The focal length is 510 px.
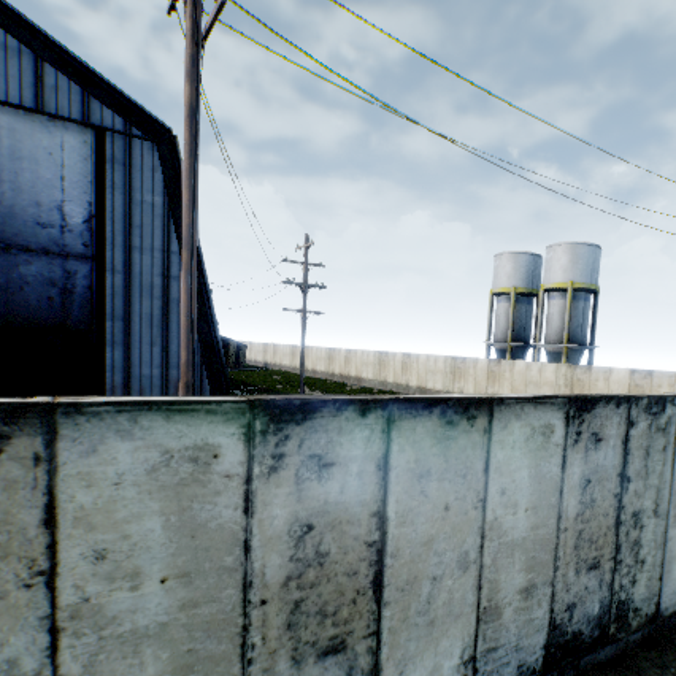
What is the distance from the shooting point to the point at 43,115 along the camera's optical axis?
752 inches

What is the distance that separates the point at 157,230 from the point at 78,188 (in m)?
2.69

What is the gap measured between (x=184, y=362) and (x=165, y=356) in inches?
528

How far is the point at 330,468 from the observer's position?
13.7 feet

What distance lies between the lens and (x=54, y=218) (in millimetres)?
19206

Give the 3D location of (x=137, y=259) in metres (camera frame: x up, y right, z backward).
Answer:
(2.71, -7.20, -20.31)

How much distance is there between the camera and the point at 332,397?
422 centimetres

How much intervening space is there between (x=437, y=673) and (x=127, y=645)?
3000mm

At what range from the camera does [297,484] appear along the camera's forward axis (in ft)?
13.2

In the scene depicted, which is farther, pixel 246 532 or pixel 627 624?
pixel 627 624

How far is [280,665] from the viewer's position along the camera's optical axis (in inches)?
156

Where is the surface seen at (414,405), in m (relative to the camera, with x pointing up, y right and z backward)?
(-0.63, 0.72, -4.54)

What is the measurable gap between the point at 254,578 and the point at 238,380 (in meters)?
47.2

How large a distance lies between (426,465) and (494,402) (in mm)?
1015

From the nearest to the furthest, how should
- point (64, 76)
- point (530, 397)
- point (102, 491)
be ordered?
1. point (102, 491)
2. point (530, 397)
3. point (64, 76)

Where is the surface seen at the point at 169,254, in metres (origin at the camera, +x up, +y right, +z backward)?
(2.98, -6.22, -20.78)

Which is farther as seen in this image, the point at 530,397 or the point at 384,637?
the point at 530,397

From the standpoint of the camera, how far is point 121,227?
20.1m

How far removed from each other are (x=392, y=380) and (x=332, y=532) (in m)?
42.6

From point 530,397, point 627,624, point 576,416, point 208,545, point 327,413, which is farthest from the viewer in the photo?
point 627,624

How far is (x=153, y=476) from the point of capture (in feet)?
11.7

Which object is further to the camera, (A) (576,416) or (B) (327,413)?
(A) (576,416)

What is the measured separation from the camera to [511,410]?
5095 millimetres
